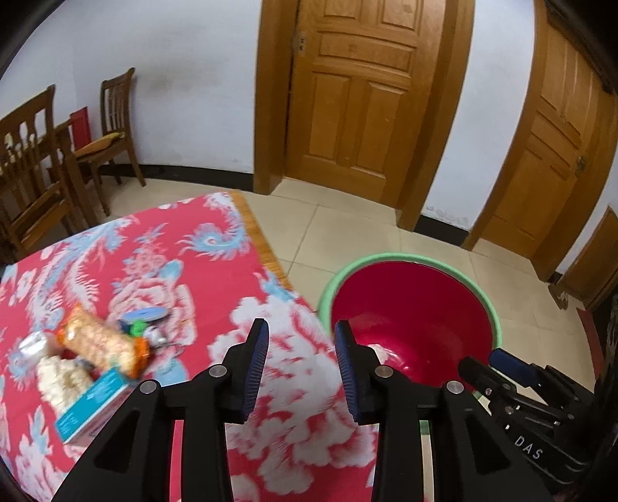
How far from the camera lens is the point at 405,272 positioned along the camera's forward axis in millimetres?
347

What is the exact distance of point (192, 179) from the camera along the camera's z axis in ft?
4.73

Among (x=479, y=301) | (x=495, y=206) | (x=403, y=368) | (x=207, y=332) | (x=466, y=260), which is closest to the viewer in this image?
(x=207, y=332)

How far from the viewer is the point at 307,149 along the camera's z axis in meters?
1.38

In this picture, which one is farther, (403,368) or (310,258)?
(310,258)

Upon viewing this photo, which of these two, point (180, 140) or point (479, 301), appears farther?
point (180, 140)

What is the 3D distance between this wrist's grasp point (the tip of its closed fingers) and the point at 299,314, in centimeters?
9.6

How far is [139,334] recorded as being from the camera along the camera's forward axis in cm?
16.5

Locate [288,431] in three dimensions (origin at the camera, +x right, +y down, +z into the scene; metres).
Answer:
(-0.011, 0.128, 0.150)

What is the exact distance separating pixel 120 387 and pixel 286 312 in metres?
0.16

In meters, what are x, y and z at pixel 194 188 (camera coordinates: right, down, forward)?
(-0.728, -0.506, 1.411)

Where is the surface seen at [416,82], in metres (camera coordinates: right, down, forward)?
(0.594, -0.956, 0.878)

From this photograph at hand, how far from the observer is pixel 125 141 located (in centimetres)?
110.6

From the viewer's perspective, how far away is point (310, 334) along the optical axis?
0.694ft

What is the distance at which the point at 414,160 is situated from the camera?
114.4 centimetres

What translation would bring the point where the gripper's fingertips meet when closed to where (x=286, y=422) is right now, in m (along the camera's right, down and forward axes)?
(-0.013, 0.087, 0.025)

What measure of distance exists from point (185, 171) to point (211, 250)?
1.47m

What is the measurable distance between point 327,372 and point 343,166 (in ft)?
4.63

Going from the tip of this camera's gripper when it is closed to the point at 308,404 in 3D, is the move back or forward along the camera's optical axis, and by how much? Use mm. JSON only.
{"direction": "forward", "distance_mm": 37}

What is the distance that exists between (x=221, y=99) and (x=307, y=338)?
1.34 metres

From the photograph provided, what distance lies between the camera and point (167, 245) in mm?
274

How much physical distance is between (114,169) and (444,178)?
239.3 cm

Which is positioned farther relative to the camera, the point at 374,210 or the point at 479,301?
the point at 374,210

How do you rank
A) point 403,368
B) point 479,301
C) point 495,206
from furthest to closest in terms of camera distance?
point 495,206 → point 403,368 → point 479,301

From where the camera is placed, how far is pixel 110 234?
0.914 feet

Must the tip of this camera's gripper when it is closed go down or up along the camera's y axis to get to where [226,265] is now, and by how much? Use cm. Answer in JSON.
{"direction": "up", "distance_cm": 3.3}

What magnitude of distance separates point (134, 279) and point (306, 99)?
1369 mm
